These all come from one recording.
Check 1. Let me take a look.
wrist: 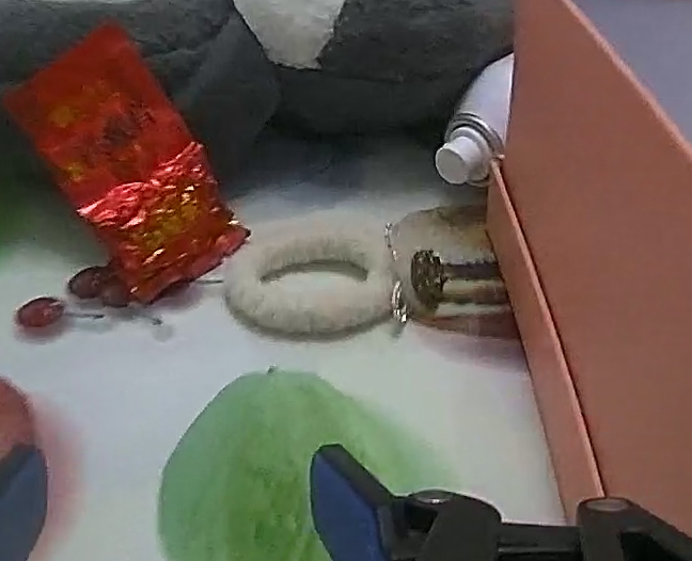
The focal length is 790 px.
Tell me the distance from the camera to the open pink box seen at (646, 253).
Approximately 0.178 m.

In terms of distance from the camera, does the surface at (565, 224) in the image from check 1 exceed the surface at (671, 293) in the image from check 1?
Yes.

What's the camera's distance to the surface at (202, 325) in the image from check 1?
Approximately 0.289 m.

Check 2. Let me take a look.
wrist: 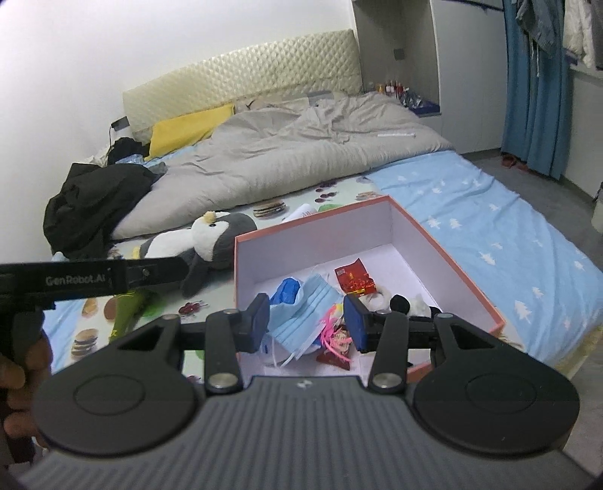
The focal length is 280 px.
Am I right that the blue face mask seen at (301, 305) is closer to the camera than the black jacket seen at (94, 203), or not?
Yes.

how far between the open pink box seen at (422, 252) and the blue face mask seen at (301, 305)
Approximately 0.218 m.

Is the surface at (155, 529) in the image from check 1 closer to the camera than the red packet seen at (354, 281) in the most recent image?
Yes.

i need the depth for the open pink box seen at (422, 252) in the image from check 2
Approximately 0.441 m.

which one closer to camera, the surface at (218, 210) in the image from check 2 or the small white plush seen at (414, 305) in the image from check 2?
The small white plush seen at (414, 305) in the image from check 2.

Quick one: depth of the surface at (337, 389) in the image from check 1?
Approximately 0.267 m.

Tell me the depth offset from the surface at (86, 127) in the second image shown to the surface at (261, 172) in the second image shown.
Approximately -0.899 m.

